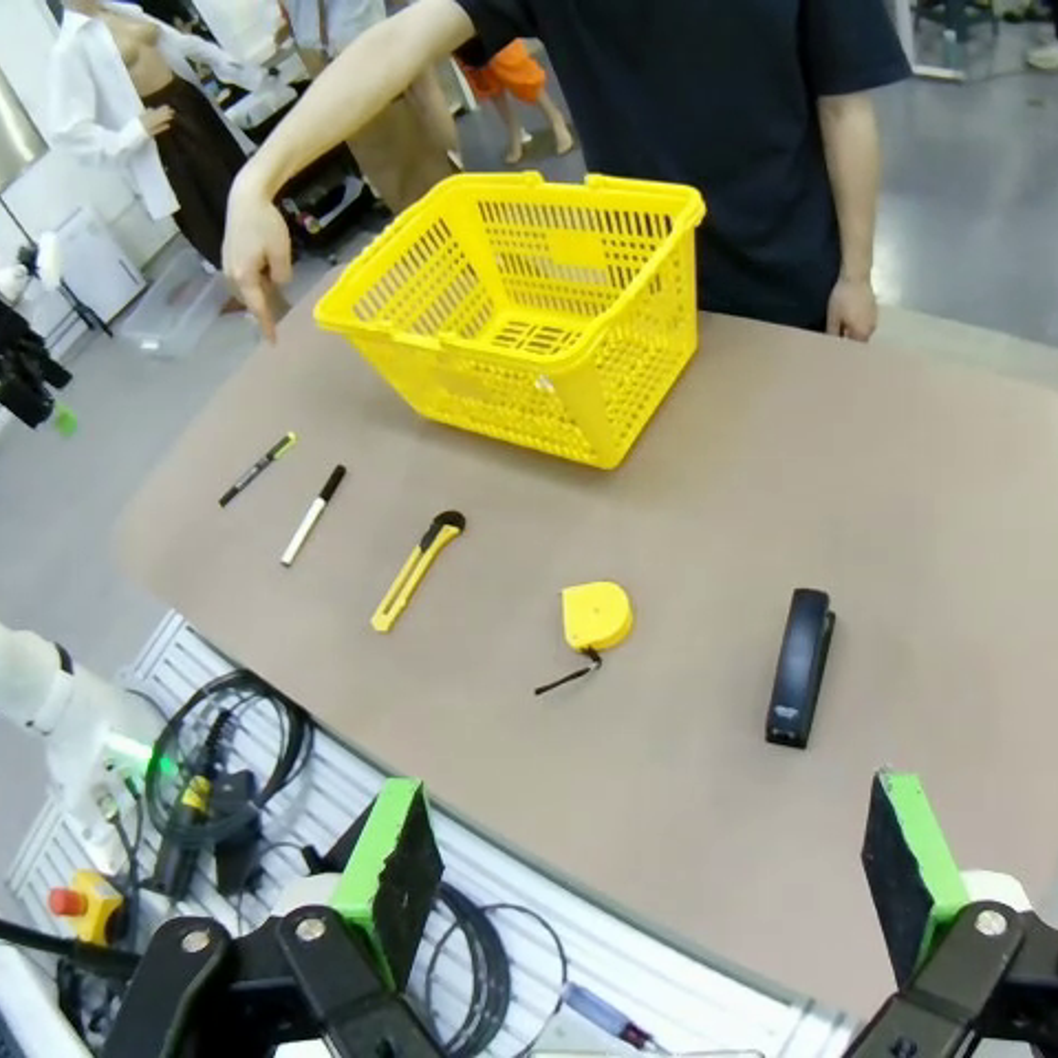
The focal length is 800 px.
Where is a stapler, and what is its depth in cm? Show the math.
Pixel: (803, 664)
Endpoints: (785, 746), (816, 589)
Apparent span = sqrt((816 - 785)^2 + (746 - 589)^2) = 160 px
Physical span: about 12.1 cm
Distance = focal length * physical span / apparent span = 800 * 12.1 / 160 = 60.5 cm
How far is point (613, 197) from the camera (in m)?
0.747
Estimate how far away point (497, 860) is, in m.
0.745
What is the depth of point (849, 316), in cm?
95.9
